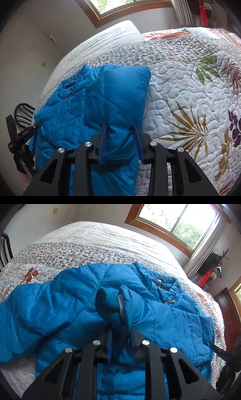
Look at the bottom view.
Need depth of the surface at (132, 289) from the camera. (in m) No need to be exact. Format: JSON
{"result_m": 0.20}
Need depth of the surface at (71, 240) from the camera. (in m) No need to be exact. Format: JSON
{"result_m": 0.32}
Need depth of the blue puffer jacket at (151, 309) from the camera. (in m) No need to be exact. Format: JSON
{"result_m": 0.16}
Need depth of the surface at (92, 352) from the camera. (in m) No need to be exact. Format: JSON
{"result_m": 0.06}
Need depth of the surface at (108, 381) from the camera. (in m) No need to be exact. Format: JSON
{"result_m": 0.09}
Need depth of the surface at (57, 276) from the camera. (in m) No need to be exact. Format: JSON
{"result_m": 0.15}
